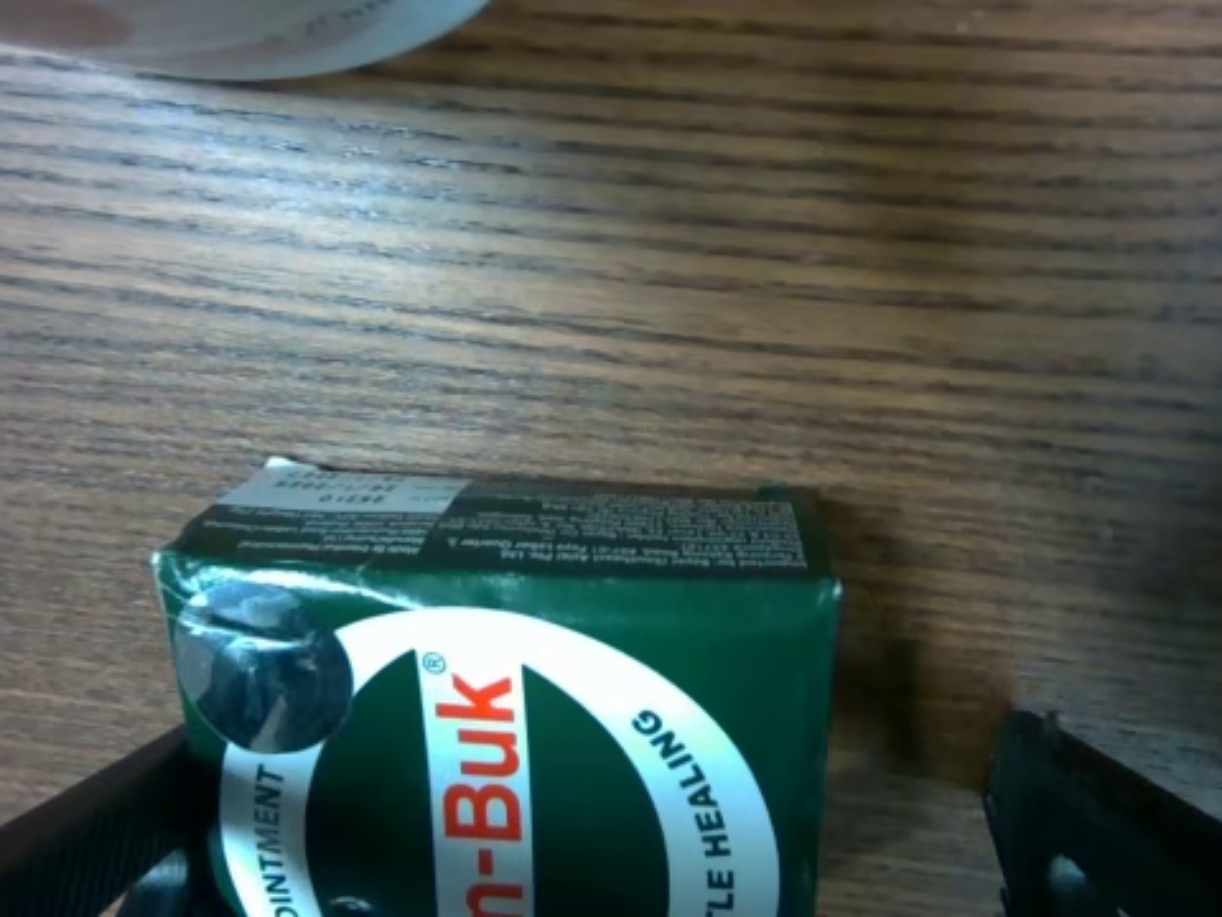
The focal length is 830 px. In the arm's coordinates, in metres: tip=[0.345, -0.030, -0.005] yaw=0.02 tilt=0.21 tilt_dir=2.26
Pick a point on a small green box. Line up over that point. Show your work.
Small green box: at (507, 663)
Going straight down, the gripper lands at: (616, 752)
Error right in the picture: about -0.008 m
Error up in the picture: about 0.020 m
Picture right, in the arm's axes = (cos(yaw), sin(yaw)) = (cos(0.02), sin(0.02)) = (1.000, 0.020)
Picture up, in the arm's axes = (-sin(yaw), cos(yaw)) = (-0.020, 1.000)
Move = error right * picture right + error up * picture up = -0.008 * (1.000, 0.020) + 0.020 * (-0.020, 1.000) = (-0.008, 0.020) m
Target = tip + move = (0.345, -0.030) + (-0.008, 0.020) = (0.337, -0.010) m
Distance to move = sqrt((-0.008)^2 + 0.020^2) = 0.022 m
Already lined up (within 0.02 m)? 0.022 >= 0.02, so no
